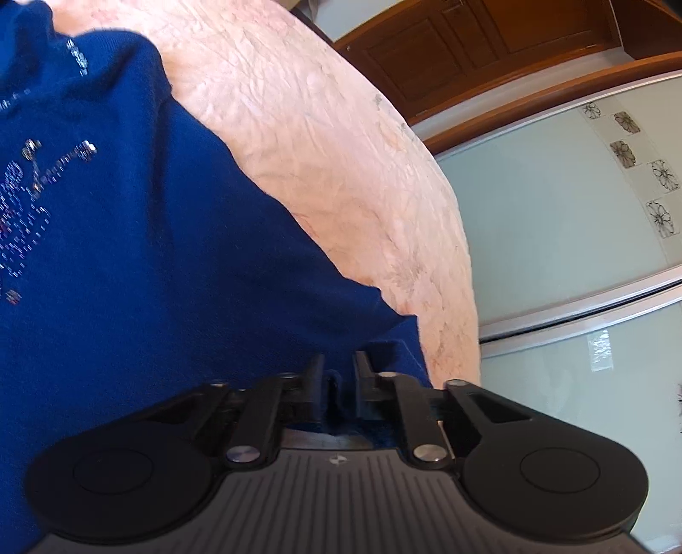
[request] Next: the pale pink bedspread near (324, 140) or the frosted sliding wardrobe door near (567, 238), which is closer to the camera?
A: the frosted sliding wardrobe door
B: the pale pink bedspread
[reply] B
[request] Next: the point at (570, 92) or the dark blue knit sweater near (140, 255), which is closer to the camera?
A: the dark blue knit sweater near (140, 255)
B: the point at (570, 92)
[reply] A
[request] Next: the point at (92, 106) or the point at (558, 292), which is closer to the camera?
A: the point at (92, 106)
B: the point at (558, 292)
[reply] A
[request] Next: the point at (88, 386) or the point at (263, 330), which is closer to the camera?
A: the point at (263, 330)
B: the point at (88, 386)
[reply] B
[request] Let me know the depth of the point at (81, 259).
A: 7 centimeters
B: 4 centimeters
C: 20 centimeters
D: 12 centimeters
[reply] D
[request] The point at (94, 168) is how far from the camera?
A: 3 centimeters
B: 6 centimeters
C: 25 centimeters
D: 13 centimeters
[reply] D
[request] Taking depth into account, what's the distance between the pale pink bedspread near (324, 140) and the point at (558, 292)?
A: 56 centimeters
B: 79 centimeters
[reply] B
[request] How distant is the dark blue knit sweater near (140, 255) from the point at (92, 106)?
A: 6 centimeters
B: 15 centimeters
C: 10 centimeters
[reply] C
